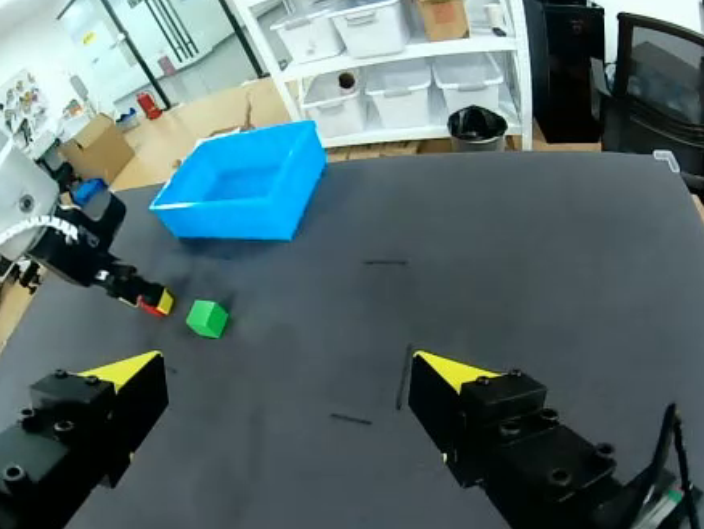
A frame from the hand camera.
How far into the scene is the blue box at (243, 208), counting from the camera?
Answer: Approximately 37.2 cm.
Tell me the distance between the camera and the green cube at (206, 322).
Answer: Approximately 32.9 cm.
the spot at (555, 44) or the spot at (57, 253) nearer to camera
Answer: The spot at (57, 253).
